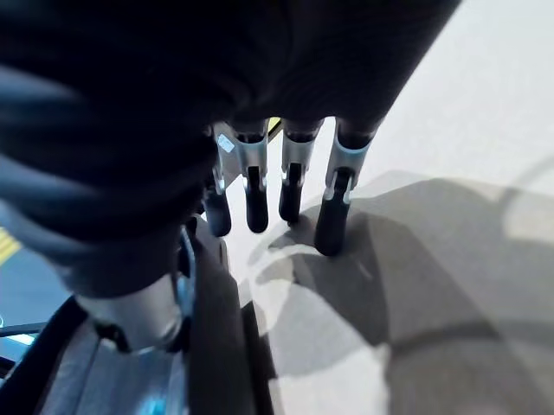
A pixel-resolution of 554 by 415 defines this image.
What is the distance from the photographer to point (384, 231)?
10.7 centimetres

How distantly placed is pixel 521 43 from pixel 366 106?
0.086 m

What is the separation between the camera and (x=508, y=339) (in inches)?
2.53

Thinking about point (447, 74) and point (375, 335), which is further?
point (447, 74)

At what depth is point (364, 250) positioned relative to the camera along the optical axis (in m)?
0.109

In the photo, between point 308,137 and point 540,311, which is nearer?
point 540,311

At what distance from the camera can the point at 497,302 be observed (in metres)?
0.070

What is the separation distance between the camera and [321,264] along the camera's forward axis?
12.3 centimetres

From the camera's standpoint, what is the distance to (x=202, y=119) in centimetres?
6.1

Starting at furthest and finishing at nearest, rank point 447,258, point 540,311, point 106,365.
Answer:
point 106,365 → point 447,258 → point 540,311

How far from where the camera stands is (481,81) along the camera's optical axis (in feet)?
0.370

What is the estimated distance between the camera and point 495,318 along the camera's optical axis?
0.224ft

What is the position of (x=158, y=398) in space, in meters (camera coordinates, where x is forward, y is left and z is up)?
(0.105, 0.040, -0.068)

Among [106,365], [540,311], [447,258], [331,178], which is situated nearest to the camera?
[540,311]

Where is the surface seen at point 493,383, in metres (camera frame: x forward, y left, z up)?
(0.062, -0.052, -0.037)

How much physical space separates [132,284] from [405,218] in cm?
9.4

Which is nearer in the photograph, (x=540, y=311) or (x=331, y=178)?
(x=540, y=311)

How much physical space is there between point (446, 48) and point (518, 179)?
0.099 m

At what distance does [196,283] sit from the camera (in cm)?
10.2

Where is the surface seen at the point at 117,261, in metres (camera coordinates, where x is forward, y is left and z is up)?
(0.060, 0.032, -0.009)

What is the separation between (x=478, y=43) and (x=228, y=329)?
169 mm
